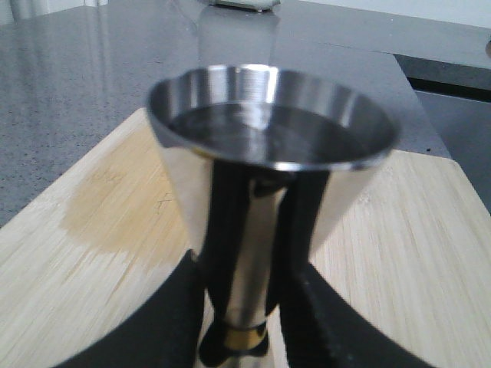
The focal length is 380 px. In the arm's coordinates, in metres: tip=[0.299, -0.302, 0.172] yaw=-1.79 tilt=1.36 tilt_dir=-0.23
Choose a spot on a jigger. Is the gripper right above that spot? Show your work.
Jigger: at (270, 149)
Where the gripper would land: (244, 275)
Error right in the image ≈ 0.004 m
Error up in the image ≈ 0.005 m
Image right, in the arm's axes = (cos(yaw), sin(yaw)) = (cos(-1.79), sin(-1.79)) = (-0.217, -0.976)
Image up, in the arm's axes = (-sin(yaw), cos(yaw)) = (0.976, -0.217)
Move = error right · image right + error up · image up = 0.004 · (-0.217, -0.976) + 0.005 · (0.976, -0.217) = (0.004, -0.005) m
Target = tip + move = (0.299, -0.302) + (0.004, -0.005) = (0.303, -0.307) m
Distance to move = √(0.004² + (-0.005)²) = 0.006 m
Lined up (within 0.02 m)? 0.006 < 0.02, so yes
